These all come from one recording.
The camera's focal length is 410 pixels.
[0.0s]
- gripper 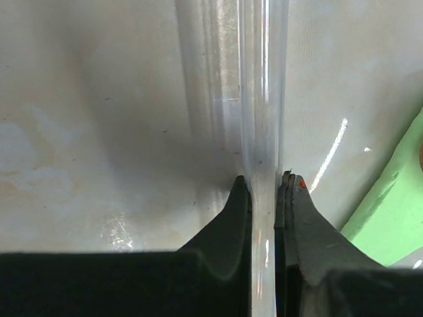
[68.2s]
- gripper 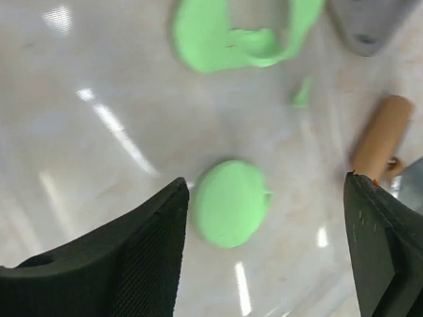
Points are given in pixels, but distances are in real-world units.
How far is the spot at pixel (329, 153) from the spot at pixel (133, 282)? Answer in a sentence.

It comes to 30.4 cm.

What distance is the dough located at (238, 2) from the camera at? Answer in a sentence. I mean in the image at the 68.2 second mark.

The camera is 28.4 cm from the dough located at (238, 2).

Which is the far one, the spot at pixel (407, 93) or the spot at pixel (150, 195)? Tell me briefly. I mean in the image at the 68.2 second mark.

The spot at pixel (407, 93), I'd say.

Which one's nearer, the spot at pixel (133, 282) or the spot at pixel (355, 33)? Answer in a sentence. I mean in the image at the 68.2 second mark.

The spot at pixel (133, 282) is nearer.

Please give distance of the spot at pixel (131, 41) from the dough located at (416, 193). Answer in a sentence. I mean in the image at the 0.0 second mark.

I'd say 15.4 cm.

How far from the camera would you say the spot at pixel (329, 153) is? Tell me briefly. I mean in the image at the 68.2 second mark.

36.2 cm or so.

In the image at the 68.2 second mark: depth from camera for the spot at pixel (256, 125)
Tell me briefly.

Depth: 31.2 cm.

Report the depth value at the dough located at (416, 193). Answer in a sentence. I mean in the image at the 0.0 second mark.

That's 18.9 cm.

